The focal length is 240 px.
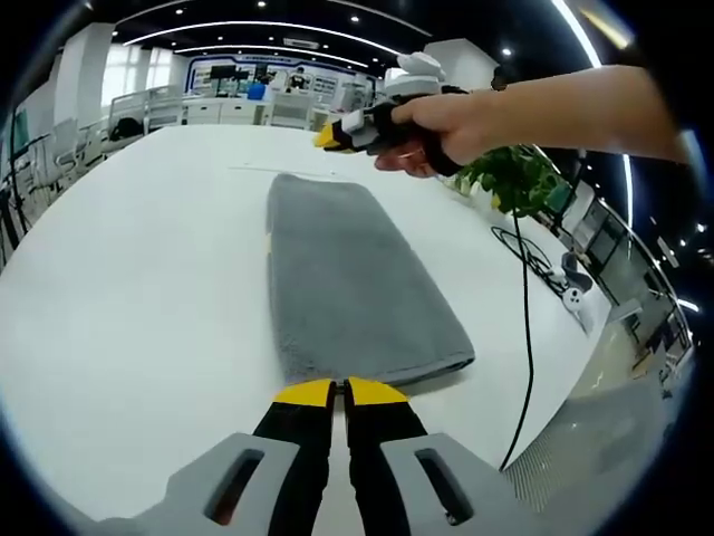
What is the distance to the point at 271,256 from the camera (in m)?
0.236

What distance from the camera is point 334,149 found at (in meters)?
0.299

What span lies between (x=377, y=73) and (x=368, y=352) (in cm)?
708.2

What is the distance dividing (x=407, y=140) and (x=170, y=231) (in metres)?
0.316

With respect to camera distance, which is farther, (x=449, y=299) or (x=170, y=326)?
(x=449, y=299)

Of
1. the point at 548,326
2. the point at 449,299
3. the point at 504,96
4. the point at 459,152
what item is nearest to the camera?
the point at 504,96

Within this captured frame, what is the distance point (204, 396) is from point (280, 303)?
9.9cm

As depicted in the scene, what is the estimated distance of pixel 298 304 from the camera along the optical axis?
193mm

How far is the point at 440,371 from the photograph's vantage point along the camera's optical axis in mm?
180

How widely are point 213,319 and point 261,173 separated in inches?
13.74

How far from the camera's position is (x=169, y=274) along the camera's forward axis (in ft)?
0.624

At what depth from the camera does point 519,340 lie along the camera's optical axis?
0.881ft

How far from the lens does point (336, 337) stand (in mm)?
177

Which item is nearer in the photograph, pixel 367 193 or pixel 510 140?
pixel 510 140

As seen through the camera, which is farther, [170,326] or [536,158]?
[536,158]

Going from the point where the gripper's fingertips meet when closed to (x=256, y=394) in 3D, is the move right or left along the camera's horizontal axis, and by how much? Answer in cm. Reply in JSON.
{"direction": "left", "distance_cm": 6.4}

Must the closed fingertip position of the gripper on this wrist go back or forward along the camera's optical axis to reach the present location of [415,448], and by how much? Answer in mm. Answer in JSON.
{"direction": "back", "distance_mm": 73}

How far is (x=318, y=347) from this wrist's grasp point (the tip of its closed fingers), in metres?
0.047

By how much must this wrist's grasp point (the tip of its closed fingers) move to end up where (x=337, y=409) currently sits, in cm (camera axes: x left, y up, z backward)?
(0.7, -5.0, -2.9)

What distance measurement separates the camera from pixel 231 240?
0.836 ft

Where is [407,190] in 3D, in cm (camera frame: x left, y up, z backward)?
(-15.4, 21.8, -59.3)

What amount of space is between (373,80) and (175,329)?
7.071 meters

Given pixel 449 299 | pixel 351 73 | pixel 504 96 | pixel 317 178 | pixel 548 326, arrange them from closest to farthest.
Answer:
pixel 504 96 < pixel 449 299 < pixel 548 326 < pixel 317 178 < pixel 351 73

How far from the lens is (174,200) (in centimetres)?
28.3

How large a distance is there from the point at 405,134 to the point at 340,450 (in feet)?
1.031

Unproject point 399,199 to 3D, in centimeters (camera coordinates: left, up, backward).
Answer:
(-11.4, 16.6, -51.4)

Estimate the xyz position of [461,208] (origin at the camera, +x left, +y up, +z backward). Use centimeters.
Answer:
(-33.8, 19.4, -64.4)
